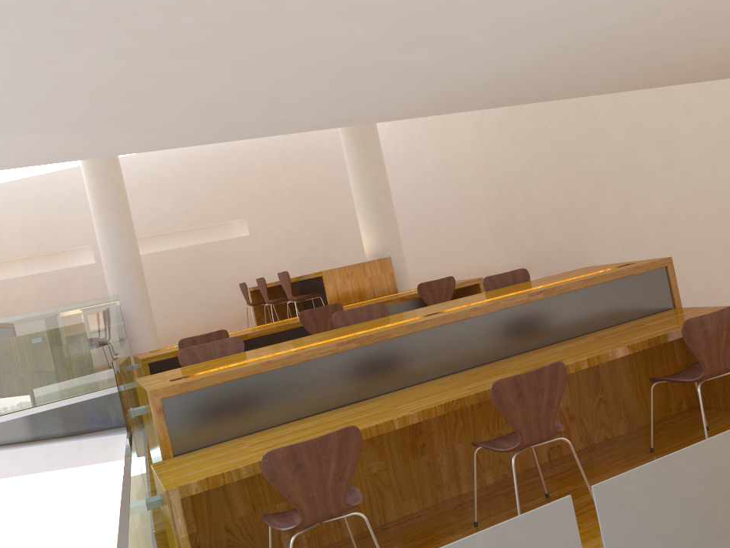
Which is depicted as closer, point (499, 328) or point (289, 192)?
point (499, 328)

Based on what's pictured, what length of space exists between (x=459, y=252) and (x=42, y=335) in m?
5.36

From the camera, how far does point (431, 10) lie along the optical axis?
0.84 metres

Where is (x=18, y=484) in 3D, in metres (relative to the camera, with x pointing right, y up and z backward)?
(-4.54, -2.76, -8.86)

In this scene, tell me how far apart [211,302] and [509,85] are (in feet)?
29.3

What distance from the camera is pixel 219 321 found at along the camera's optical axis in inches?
390

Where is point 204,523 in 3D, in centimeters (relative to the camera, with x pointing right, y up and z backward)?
(-71, -111, -301)

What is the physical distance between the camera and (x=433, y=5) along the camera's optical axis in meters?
0.83

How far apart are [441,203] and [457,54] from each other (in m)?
8.36

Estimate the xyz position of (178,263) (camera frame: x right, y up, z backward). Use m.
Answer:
(-2.67, 0.15, -9.75)

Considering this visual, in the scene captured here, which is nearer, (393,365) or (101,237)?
(393,365)

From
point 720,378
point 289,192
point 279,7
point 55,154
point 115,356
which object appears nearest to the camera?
point 279,7

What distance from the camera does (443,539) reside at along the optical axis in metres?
3.02

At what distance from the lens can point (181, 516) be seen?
2512 millimetres

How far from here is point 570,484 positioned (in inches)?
132

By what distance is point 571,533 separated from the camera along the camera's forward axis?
4.92 ft

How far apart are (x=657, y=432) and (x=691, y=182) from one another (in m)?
2.67

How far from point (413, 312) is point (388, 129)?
6.62 m

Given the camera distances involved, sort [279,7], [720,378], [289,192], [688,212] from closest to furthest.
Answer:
[279,7] < [720,378] < [688,212] < [289,192]

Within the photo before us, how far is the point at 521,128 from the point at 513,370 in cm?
474

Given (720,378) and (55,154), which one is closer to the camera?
(55,154)

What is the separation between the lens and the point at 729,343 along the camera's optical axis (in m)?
3.37

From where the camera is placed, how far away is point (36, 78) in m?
0.78
